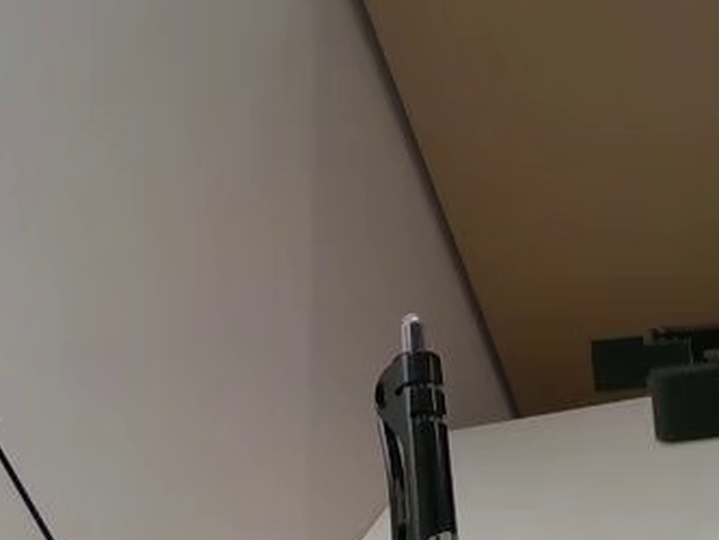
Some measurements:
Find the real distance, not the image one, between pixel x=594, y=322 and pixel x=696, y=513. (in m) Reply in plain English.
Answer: My estimate is 0.338 m.
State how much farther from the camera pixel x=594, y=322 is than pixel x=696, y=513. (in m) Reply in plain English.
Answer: Looks like 0.320 m.
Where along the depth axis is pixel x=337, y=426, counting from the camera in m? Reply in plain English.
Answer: 0.715 m or so.
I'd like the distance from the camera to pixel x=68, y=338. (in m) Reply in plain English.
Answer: About 0.523 m.
